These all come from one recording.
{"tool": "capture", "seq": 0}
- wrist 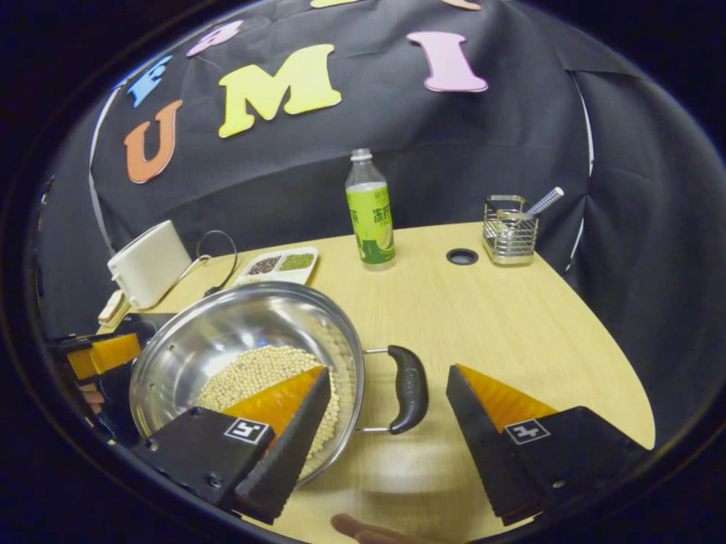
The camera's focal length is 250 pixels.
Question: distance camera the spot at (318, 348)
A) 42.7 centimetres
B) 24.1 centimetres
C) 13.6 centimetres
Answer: B)

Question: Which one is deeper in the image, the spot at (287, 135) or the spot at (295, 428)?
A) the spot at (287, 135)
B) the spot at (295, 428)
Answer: A)

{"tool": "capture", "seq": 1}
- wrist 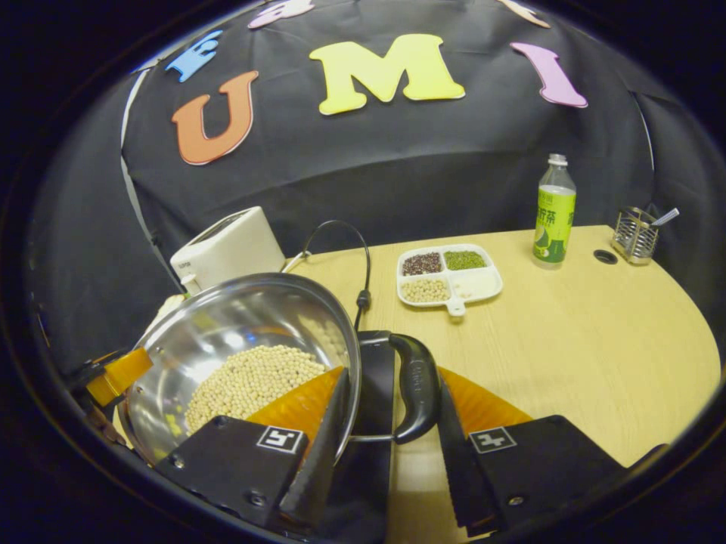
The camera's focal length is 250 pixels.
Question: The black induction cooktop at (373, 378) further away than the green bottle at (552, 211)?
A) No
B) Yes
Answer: A)

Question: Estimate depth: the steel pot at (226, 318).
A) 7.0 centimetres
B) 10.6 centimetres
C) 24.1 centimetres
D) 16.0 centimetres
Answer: C)

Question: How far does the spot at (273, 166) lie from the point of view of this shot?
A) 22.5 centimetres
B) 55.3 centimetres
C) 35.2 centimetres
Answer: B)

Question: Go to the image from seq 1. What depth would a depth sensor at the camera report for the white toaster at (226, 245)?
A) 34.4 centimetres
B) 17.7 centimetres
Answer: A)

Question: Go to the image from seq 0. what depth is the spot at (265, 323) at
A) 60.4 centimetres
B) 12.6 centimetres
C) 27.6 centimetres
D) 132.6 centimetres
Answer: C)

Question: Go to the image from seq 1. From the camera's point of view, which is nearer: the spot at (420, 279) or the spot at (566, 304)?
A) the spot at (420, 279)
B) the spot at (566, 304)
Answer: B)

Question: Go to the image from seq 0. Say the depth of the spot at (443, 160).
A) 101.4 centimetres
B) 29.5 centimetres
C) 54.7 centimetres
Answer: C)

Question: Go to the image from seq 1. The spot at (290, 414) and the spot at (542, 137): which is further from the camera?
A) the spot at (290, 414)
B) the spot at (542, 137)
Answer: B)

